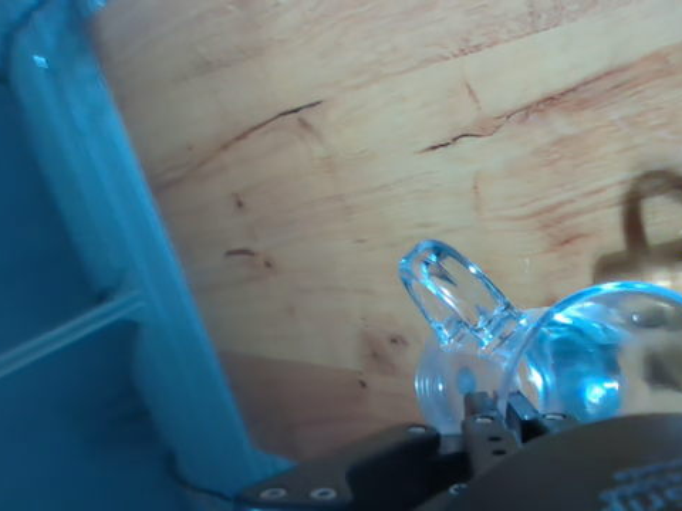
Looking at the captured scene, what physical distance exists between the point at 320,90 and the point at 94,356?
81.3 centimetres

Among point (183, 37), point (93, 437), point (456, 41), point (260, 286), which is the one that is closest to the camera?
point (456, 41)

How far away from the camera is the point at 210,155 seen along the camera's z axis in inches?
27.63

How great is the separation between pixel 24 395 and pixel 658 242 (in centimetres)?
103.6

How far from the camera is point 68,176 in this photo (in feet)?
3.30

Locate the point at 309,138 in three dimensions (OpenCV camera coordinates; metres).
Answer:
(-0.028, -0.104, 0.576)

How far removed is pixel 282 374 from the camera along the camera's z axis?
0.79m

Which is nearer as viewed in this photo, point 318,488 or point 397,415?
point 318,488

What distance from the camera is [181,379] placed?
1.03m

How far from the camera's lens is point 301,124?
574 mm

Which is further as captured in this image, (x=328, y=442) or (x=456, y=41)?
(x=328, y=442)

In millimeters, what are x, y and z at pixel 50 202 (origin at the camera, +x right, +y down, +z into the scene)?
(-471, -87, 1089)

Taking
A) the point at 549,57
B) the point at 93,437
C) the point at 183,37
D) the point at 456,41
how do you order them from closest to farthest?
the point at 549,57 < the point at 456,41 < the point at 183,37 < the point at 93,437

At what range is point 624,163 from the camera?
376 millimetres

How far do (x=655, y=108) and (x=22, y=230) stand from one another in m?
0.98

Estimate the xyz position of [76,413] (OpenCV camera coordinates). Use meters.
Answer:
(-0.454, 0.273, 1.146)

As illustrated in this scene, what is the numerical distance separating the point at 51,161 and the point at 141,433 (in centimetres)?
51.3

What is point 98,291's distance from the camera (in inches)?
44.08

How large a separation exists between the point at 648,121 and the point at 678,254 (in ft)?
0.27

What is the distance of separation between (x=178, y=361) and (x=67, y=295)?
0.24m

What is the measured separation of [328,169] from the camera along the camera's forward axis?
574 mm

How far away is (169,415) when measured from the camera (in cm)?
113.0

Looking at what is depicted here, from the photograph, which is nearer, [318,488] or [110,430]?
[318,488]
